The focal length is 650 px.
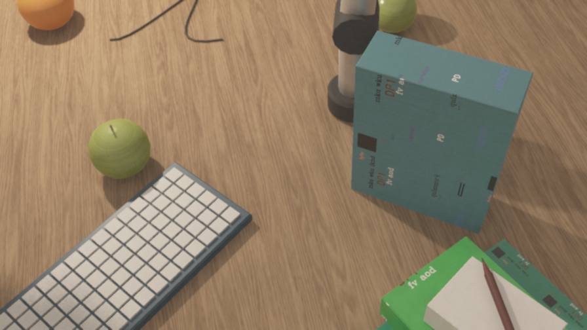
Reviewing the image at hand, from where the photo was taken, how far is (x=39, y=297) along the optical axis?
0.691 metres

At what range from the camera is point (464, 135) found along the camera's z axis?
2.063ft

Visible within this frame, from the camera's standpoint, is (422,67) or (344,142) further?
(344,142)

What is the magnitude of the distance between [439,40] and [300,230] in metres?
0.380

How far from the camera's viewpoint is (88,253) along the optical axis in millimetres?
723

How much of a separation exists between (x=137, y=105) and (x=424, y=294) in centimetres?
47.4

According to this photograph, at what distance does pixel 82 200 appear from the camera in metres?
0.791

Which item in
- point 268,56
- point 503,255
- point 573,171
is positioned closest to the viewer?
point 503,255

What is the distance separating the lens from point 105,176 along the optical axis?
2.667 ft

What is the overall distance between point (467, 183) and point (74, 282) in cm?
43.4

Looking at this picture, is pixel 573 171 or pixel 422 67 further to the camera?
pixel 573 171

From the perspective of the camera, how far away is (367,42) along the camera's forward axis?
29.32 inches

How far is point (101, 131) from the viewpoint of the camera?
2.527 feet

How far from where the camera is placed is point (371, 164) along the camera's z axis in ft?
2.390

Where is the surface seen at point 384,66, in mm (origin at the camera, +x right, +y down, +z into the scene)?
(88, -95, 624)

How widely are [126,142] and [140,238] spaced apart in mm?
117

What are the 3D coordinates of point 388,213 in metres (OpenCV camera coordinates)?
(0.111, 0.056, 0.758)

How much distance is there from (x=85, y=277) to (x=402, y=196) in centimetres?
36.5

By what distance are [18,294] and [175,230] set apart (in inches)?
7.04

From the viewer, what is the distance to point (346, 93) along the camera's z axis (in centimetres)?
82.8

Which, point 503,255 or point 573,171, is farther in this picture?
point 573,171

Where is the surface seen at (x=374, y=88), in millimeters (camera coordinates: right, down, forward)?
(80, -75, 638)

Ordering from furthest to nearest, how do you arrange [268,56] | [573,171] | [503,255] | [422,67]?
1. [268,56]
2. [573,171]
3. [503,255]
4. [422,67]
